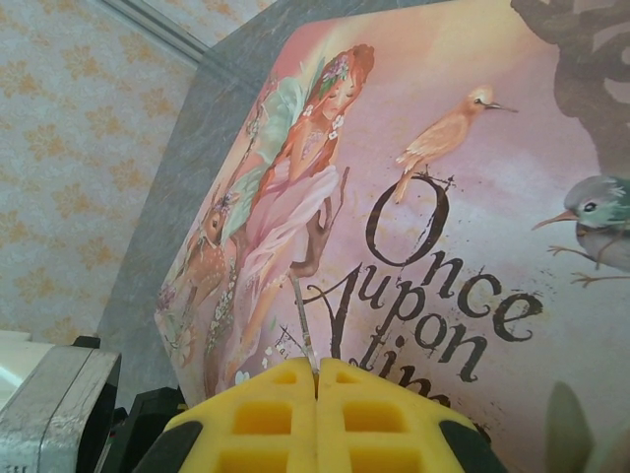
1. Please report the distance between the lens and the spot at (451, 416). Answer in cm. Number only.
6.6
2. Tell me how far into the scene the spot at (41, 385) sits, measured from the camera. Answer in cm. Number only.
11.8
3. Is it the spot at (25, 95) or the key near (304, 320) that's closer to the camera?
key near (304, 320)
